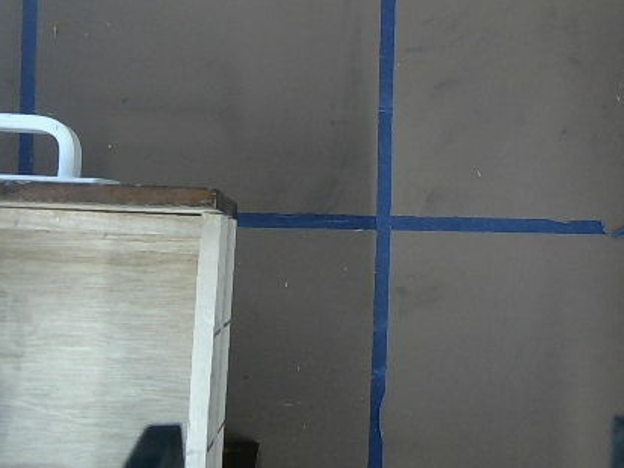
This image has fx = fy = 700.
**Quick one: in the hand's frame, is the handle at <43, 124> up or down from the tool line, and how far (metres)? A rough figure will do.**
0.06 m up

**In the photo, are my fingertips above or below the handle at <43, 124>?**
below

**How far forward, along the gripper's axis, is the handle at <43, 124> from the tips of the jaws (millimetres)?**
195 mm

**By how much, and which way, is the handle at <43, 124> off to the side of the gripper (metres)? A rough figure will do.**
0.16 m to the left

